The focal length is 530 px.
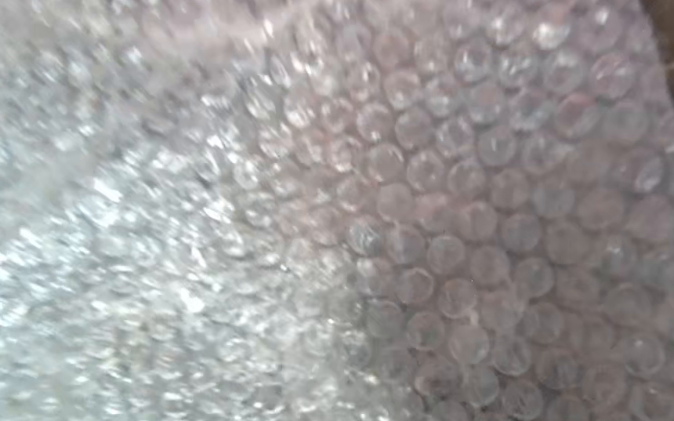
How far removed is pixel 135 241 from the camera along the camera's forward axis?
16.6 cm

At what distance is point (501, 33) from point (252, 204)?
8.0cm

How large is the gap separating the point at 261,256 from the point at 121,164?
0.055 meters

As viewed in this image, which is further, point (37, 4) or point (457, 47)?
point (37, 4)

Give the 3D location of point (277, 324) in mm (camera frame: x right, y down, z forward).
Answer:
(-16, 30, 148)

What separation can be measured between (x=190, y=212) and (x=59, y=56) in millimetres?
70

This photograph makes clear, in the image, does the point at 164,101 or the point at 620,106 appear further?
the point at 164,101

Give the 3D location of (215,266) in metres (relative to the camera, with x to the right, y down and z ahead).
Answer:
(-0.035, 0.016, 0.157)

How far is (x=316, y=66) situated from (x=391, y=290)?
0.062 metres

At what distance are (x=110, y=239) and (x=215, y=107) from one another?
0.051 meters

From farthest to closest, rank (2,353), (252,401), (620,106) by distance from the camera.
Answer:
(2,353) → (252,401) → (620,106)

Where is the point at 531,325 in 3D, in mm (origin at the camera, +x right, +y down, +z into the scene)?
(48, 27, 125)

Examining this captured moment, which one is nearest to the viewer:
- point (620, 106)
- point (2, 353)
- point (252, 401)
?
point (620, 106)

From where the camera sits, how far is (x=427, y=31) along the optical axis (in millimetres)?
141

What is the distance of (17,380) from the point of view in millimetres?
177

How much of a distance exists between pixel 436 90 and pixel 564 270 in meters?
0.054

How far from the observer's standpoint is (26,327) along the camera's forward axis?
0.177m

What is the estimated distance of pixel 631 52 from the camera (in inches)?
4.84

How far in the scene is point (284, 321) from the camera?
0.148 metres

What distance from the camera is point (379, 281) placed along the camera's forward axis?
0.139 metres

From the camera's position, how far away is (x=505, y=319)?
12.7cm

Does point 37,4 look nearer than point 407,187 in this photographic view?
No

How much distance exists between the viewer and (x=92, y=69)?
177 mm
